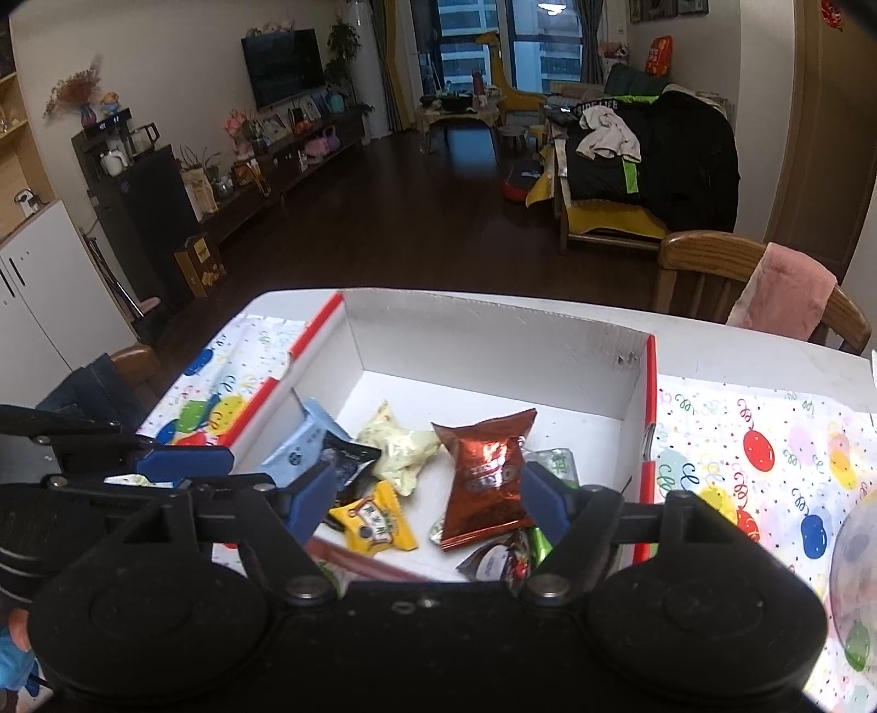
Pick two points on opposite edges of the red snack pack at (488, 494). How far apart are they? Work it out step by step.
Real size ≈ 8.5 cm
Endpoints: (484, 420), (491, 536)
Apparent size = √((491 − 484)² + (536 − 420)²) = 116 px
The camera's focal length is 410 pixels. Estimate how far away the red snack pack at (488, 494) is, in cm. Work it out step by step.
Depth = focal length × real size ÷ apparent size = 410 × 8.5 ÷ 116 = 30.0 cm
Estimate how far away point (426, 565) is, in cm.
28.9
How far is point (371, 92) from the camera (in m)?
3.672
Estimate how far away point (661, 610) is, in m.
0.045
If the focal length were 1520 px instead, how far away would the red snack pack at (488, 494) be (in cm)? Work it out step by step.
Depth = focal length × real size ÷ apparent size = 1520 × 8.5 ÷ 116 = 111.4 cm
